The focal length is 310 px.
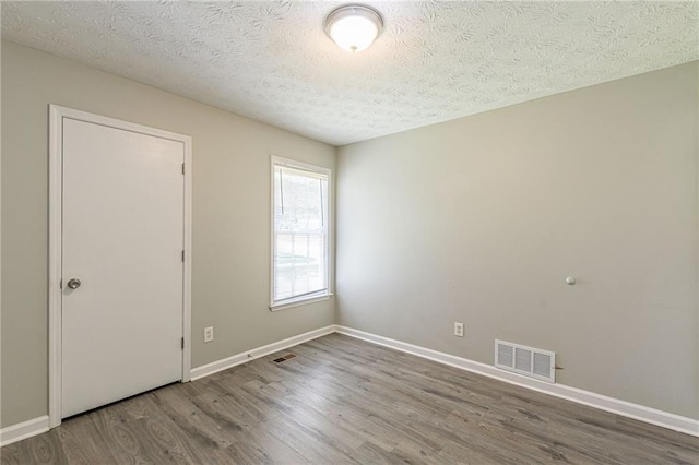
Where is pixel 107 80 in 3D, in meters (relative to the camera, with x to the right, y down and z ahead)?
(-1.79, -1.13, 2.30)

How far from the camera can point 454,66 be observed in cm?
216

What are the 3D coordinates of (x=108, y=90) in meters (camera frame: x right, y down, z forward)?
(-1.78, -1.06, 2.31)

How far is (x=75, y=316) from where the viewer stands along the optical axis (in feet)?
7.13

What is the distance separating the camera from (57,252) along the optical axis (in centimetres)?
209

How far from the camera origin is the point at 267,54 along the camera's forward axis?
2031mm

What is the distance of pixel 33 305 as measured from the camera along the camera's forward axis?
2016 millimetres

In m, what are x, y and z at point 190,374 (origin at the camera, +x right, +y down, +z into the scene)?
(-1.40, 1.26, 2.75)

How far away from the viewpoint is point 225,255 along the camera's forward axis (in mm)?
3027

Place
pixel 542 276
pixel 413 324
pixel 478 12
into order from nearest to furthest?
1. pixel 478 12
2. pixel 542 276
3. pixel 413 324

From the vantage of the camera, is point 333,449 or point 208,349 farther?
point 208,349

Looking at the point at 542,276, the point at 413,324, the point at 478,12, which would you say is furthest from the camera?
the point at 413,324

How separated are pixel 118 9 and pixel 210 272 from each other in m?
2.00

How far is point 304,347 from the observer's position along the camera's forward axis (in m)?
3.57

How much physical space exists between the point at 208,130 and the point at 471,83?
2305 mm

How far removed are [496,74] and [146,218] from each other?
2898 mm

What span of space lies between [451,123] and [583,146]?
1.16 metres

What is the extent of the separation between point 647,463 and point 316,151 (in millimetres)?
3826

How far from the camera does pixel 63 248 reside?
6.97ft

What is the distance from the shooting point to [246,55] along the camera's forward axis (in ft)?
6.72

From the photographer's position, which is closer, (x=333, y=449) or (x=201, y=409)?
(x=333, y=449)

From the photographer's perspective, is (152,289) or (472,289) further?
(472,289)

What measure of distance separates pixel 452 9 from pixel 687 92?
183cm
